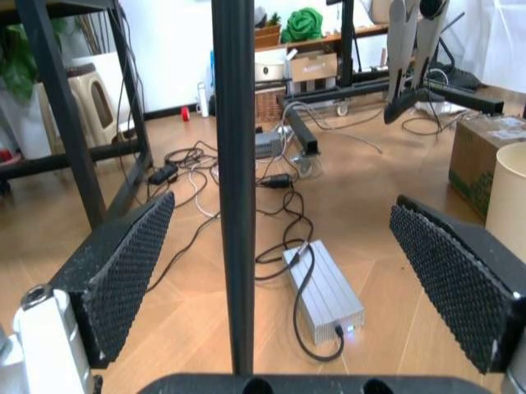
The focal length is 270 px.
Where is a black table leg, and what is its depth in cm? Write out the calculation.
Pixel: (233, 197)
Edge pixels: (220, 187), (254, 186)
Size in pixels = sqrt((254 - 220)**2 + (187 - 186)**2) = 34 px
Actual size ~ 4.1 cm
Depth = focal length * actual size / size in pixels = 270 * 4.1 / 34 = 32.6 cm
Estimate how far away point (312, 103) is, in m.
1.906
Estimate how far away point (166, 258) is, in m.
0.947
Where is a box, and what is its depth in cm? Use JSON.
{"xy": [481, 135], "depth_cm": 91.5}
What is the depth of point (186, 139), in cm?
194.5
